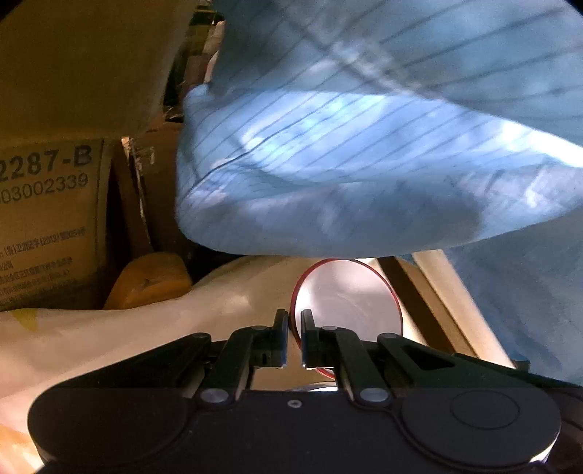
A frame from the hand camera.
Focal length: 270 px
Estimate depth: point (200, 330). Measure in cm.
15.5
Estimate depth: point (390, 453). Measure in cm.
3.8
Estimate depth: point (519, 183). Measure in cm.
10.3
Estimate depth: point (255, 223). Measure in cm.
14.1
Estimate depth: point (460, 208). Measure in cm.
12.7
Estimate depth: point (195, 131). Measure in cm.
8.9
Distance of point (237, 261) from the lens? Measure in cm.
20.5
Find the real distance, not the image one, between point (200, 330) and point (519, 183). Measure in cm.
20.1
